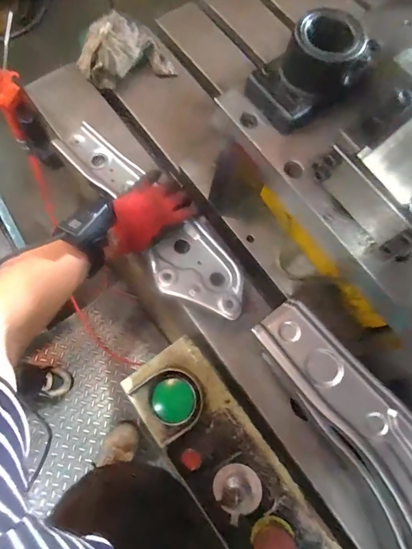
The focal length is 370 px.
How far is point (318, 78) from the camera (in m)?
0.358
